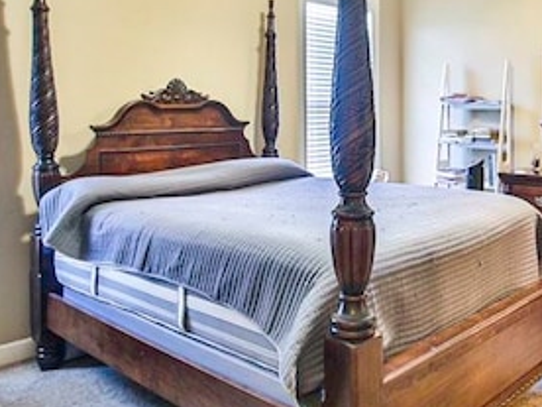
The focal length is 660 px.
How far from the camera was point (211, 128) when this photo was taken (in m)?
4.38

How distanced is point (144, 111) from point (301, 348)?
8.38ft

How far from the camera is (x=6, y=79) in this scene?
12.2 feet

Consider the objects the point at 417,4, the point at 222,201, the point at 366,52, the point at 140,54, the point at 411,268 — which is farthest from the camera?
the point at 417,4

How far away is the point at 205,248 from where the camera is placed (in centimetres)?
242

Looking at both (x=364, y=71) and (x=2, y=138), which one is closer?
(x=364, y=71)

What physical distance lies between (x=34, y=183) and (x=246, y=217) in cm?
150

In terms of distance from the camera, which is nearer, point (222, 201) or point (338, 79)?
point (338, 79)

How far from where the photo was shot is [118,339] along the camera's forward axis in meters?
2.96

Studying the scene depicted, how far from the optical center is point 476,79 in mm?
5090

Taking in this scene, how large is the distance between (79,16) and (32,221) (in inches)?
45.0

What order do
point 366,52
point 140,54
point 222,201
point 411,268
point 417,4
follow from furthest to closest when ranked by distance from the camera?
point 417,4
point 140,54
point 222,201
point 411,268
point 366,52

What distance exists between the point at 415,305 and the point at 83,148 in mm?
2462

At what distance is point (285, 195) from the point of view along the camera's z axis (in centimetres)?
343

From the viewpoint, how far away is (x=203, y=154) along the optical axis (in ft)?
14.2

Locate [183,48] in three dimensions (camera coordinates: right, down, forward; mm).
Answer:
(-517, -966, 4334)

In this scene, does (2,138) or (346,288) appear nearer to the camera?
(346,288)

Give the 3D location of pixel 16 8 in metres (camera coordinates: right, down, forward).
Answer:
(-1.26, -0.99, 3.71)

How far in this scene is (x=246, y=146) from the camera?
14.9ft

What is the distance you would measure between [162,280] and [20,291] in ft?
4.73

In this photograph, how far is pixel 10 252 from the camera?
377 cm

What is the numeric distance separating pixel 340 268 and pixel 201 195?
1.86 metres

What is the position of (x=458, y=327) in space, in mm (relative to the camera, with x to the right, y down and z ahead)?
(665, 439, 2258)
